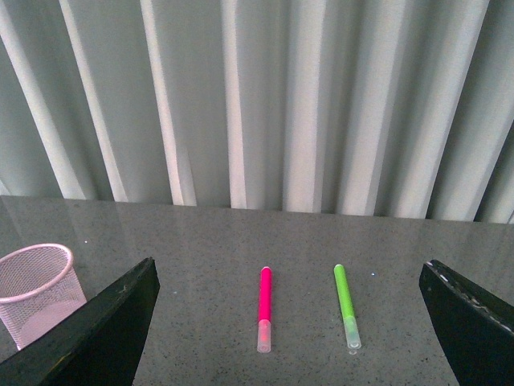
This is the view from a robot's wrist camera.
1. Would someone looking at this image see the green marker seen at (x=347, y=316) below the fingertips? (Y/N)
Y.
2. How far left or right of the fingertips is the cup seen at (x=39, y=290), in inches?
My estimate is 8.9 in to the left.
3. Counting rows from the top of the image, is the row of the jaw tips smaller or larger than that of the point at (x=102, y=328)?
The row number is smaller for the jaw tips.
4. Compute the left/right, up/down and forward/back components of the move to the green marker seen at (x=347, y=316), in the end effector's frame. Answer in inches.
The gripper should go 4.2 in to the right, 10.4 in down and 7.9 in forward.
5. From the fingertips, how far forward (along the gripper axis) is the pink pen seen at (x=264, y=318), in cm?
Around 19.6 cm to go.
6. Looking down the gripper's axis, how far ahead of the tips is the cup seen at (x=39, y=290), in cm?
It's 15.0 cm.
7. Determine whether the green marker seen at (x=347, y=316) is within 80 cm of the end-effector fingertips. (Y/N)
Y
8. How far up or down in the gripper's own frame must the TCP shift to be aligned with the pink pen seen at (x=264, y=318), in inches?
The up/down offset of the pink pen seen at (x=264, y=318) from the tool axis, in gripper coordinates, is 10.4 in down.
